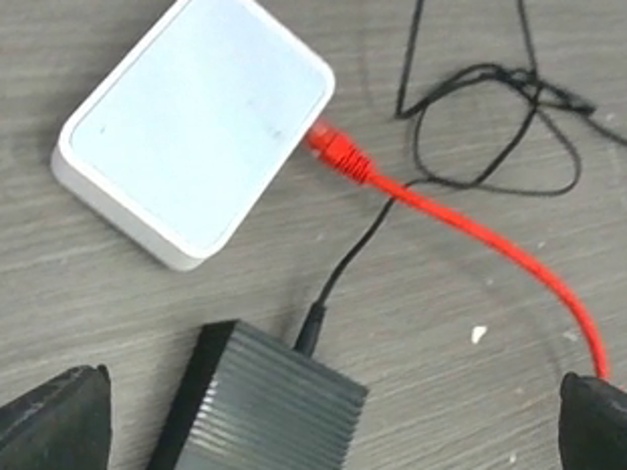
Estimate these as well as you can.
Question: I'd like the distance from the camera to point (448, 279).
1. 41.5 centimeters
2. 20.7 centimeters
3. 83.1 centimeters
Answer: 1

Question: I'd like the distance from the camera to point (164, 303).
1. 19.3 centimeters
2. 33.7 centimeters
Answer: 2

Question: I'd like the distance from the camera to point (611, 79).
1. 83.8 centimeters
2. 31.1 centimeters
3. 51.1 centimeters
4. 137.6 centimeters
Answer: 3

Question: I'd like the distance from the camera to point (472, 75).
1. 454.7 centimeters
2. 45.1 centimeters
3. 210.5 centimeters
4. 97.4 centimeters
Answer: 2

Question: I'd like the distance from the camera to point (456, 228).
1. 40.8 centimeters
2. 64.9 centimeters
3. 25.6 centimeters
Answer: 1

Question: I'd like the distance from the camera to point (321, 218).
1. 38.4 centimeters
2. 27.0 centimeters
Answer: 1

